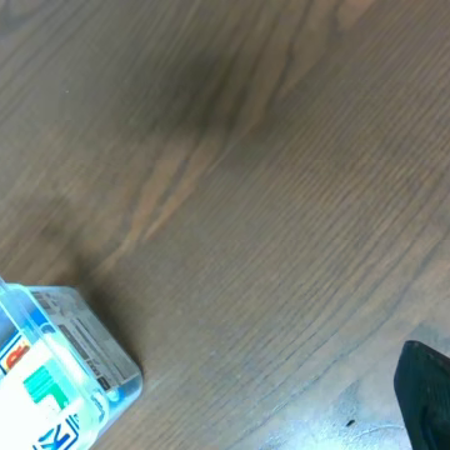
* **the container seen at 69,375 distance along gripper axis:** 13 cm.
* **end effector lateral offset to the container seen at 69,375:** Left: 9 cm.
